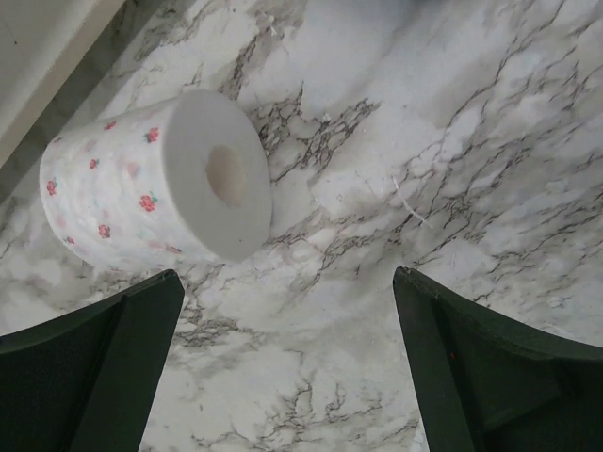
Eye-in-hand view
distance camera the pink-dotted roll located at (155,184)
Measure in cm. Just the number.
19.2
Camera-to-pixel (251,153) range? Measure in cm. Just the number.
25.9
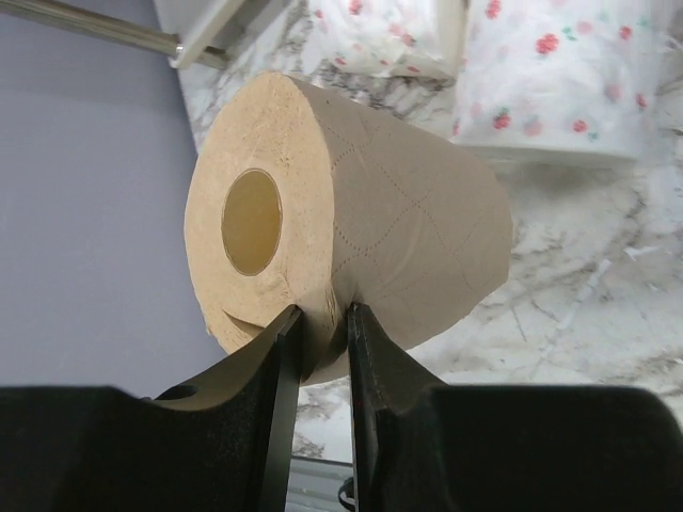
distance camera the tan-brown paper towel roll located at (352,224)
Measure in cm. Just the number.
12.9
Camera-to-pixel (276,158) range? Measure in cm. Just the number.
14.3
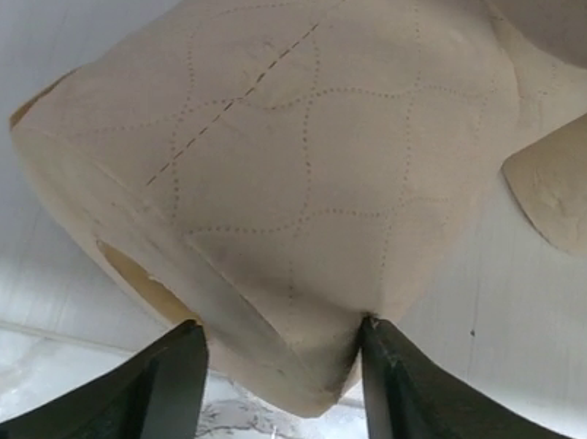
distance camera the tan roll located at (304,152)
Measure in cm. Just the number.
13.2
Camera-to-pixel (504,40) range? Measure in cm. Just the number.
15.8
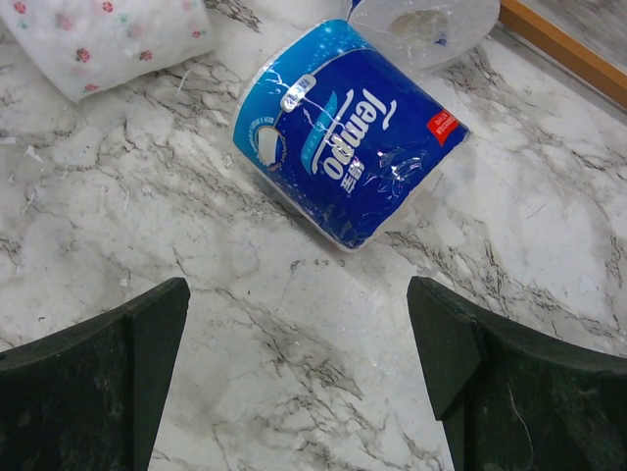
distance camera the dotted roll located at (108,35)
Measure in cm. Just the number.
24.6
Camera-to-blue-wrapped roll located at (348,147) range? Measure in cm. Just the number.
20.9
